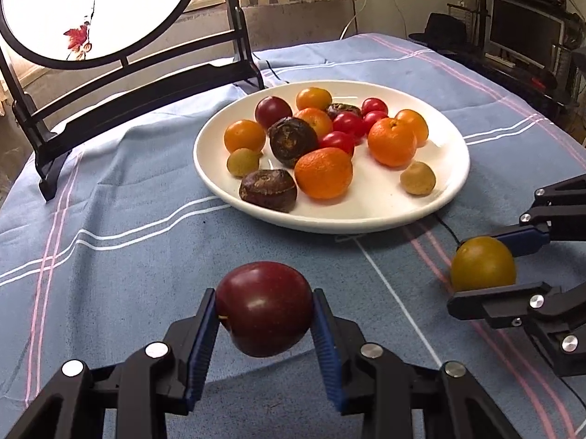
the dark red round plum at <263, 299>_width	3.5 cm
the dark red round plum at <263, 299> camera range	9.8 cm
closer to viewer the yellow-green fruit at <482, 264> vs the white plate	the yellow-green fruit
